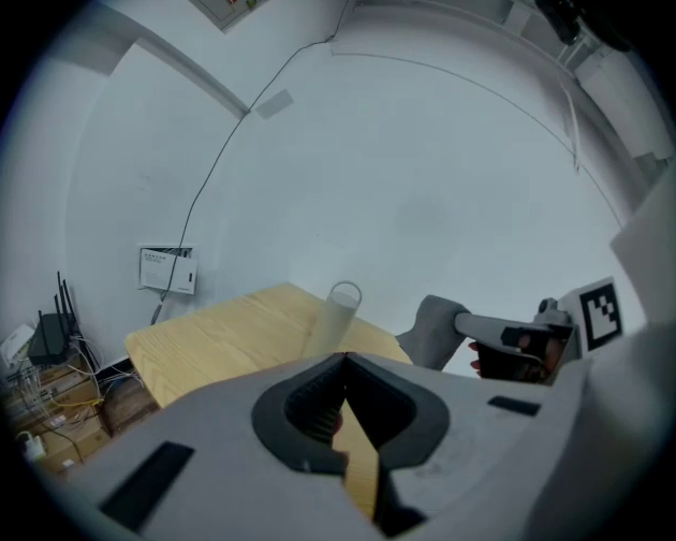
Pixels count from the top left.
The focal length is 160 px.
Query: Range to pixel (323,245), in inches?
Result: Roughly 26.4 in.
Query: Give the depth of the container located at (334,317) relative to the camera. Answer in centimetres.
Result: Roughly 26.4 cm.
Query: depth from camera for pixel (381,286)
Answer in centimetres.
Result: Roughly 62.9 cm.
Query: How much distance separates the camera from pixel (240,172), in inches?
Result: Roughly 29.1 in.
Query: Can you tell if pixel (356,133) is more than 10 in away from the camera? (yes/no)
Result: Yes.
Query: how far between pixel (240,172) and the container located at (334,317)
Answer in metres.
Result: Roughly 0.944 m.
